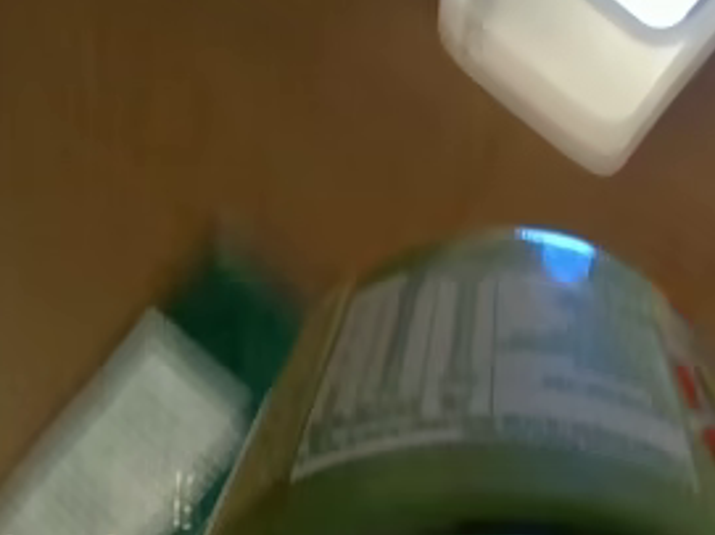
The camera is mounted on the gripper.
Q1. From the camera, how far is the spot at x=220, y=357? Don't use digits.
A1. Three hundred sixteen millimetres.

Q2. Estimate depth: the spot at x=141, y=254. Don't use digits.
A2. Three hundred thirty-six millimetres.

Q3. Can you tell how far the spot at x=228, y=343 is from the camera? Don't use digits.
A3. Three hundred eighteen millimetres.

